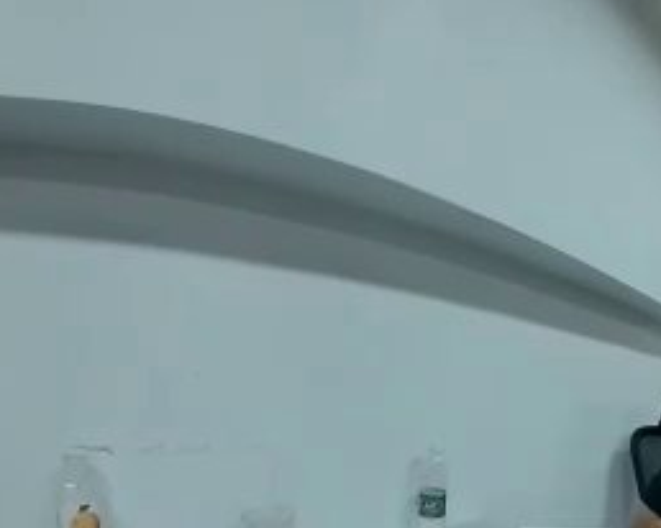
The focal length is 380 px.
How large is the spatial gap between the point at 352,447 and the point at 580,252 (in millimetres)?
767

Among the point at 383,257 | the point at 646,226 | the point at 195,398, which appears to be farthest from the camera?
the point at 646,226

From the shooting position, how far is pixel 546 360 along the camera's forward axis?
3.245 feet

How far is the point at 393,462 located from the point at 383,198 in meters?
0.56

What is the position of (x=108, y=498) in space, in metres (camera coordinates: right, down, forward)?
(-0.415, 0.362, 0.598)

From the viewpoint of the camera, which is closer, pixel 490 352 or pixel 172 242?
pixel 172 242

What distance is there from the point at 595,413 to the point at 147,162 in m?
1.40

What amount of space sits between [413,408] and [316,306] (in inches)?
12.27

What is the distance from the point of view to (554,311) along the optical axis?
1042 mm

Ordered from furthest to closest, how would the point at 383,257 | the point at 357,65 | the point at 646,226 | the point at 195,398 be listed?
the point at 646,226
the point at 383,257
the point at 357,65
the point at 195,398

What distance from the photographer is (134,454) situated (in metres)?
0.63

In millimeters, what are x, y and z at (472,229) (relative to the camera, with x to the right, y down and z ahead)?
(312, -90, 871)

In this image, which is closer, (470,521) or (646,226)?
(470,521)

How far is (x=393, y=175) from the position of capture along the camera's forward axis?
0.74 meters

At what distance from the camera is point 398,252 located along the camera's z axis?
88.7 cm

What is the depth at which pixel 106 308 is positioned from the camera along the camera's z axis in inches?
26.85

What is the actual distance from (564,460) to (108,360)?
1.22 m

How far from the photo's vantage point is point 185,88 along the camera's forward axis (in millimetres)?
646

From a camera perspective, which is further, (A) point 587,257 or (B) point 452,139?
(A) point 587,257

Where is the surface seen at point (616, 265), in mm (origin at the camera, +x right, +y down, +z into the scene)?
(820, -52, 973)

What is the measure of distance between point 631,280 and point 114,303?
1322mm

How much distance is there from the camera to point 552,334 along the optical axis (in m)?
1.02

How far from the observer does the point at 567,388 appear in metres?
1.00
